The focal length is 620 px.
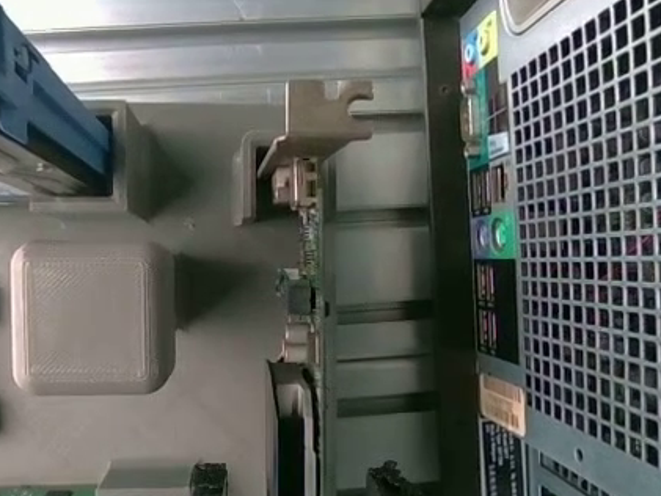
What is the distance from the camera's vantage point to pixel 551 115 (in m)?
0.190

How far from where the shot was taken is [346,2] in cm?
26.7

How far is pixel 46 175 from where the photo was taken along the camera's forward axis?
170 millimetres

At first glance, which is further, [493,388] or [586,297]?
[493,388]

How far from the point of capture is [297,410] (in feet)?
0.588

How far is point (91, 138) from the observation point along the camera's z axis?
188 millimetres

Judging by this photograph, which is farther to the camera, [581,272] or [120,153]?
[120,153]

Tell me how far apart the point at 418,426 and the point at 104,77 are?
19.7cm

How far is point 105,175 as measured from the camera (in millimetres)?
208

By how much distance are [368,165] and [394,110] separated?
26mm

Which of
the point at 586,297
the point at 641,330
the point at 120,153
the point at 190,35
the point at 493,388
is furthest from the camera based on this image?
the point at 190,35

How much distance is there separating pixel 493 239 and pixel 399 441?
9.7cm

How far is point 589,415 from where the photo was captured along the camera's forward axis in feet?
0.571

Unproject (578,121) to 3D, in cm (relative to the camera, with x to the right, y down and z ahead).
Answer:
(6.6, -3.4, 17.6)

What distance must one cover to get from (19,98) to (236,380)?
15.7 centimetres

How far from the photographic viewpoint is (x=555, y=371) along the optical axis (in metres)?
0.194

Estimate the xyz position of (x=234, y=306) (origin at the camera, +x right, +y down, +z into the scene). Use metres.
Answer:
(-0.040, 0.024, 0.252)

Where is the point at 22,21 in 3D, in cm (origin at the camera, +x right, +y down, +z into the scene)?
(-12.6, -9.3, 24.8)

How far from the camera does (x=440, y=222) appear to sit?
0.823ft

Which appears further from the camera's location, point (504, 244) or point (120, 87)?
point (120, 87)

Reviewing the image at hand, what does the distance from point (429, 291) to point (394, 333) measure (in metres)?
0.023

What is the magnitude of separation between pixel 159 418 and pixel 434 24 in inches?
7.59

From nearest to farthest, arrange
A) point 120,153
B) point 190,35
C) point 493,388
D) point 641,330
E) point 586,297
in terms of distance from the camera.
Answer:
point 641,330 < point 586,297 < point 120,153 < point 493,388 < point 190,35
